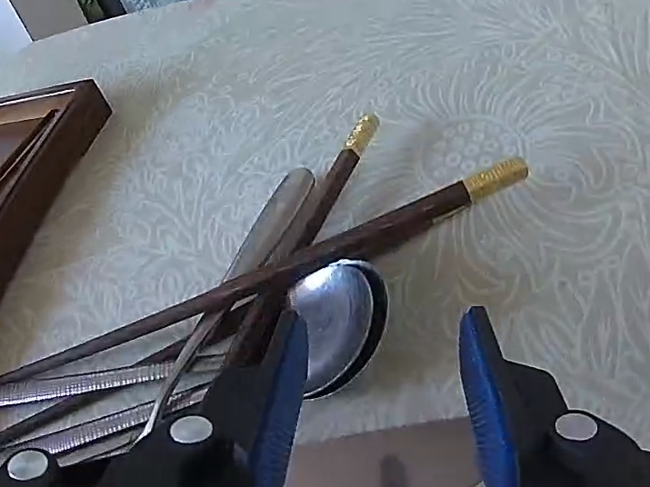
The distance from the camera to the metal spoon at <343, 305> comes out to 17.1 cm.
